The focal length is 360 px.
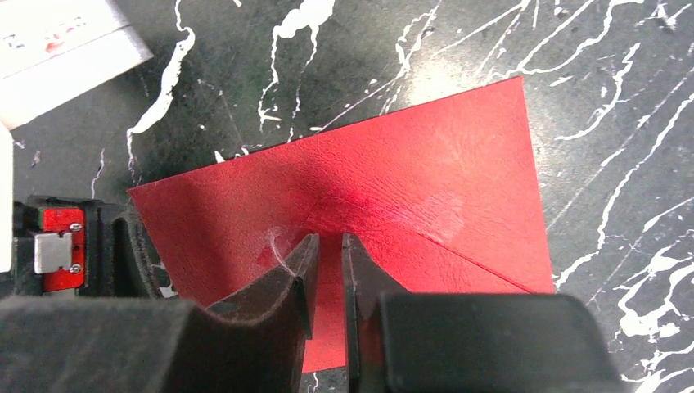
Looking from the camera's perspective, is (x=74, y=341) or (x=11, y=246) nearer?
(x=74, y=341)

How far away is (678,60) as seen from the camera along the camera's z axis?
0.409 feet

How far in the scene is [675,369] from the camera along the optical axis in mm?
161

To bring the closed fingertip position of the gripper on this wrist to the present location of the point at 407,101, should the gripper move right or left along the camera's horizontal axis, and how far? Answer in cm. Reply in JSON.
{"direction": "right", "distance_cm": 3.1}

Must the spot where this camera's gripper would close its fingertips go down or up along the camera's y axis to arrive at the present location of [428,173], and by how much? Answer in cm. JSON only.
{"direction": "up", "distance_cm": 2.8}

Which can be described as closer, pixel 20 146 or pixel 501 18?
pixel 501 18

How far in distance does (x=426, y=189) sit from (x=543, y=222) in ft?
0.165

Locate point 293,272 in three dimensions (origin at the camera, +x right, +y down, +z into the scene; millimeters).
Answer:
(-15, 20, 100)

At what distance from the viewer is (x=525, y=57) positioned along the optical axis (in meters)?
0.128

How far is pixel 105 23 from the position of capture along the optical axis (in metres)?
0.101

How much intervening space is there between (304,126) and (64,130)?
0.103 meters

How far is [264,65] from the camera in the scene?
5.32 inches

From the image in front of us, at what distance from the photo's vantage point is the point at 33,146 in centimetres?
15.1

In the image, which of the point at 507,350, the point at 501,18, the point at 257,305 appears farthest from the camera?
the point at 501,18

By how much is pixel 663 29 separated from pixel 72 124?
0.228 metres

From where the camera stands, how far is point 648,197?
14.0 cm

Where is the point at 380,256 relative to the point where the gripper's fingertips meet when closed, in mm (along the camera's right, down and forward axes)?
(22, 7, 3)

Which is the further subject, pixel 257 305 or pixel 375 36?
pixel 375 36

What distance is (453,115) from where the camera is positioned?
0.135 m

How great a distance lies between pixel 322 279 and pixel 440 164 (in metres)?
0.071

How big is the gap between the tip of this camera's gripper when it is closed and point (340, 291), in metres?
0.025

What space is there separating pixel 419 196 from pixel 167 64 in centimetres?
11.2

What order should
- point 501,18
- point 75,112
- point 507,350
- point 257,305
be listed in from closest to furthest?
1. point 507,350
2. point 257,305
3. point 501,18
4. point 75,112

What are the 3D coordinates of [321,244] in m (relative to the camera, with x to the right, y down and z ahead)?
(-0.011, 0.019, 0.153)

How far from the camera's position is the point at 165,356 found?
3.0 cm

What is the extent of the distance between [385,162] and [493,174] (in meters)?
0.043

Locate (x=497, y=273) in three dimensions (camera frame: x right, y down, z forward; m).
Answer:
(0.064, 0.031, 0.152)
